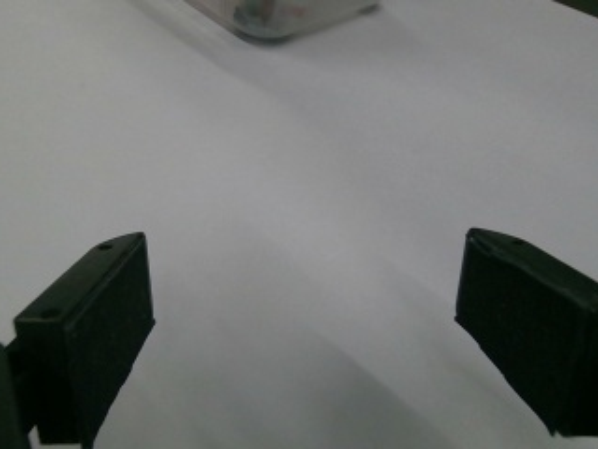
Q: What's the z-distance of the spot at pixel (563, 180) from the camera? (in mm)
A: 206mm
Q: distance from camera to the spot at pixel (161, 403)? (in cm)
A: 11.2cm
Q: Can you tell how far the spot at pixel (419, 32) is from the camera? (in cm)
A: 28.1cm
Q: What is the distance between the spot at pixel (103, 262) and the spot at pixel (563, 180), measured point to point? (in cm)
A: 21.3cm
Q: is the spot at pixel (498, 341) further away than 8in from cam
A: no
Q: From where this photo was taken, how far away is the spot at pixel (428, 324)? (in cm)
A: 14.3cm
